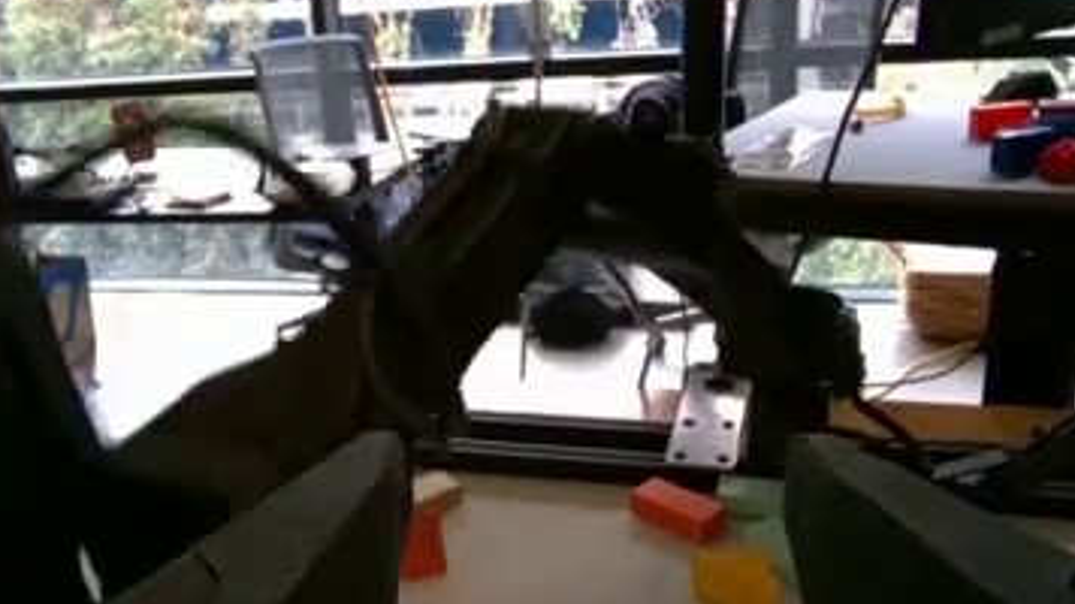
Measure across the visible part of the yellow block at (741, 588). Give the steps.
True span ~ 5.1 cm
Edge pixels: (696, 588), (780, 588)
Apparent span = 780 - 696 = 84 px
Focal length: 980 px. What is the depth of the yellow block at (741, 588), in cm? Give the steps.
Depth = focal length * true span / apparent span = 980 * 5.1 / 84 = 59.5 cm
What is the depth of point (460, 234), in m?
0.33
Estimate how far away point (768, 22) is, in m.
3.06
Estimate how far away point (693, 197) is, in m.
0.41
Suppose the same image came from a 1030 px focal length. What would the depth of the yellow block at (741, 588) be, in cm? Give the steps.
Depth = focal length * true span / apparent span = 1030 * 5.1 / 84 = 62.5 cm
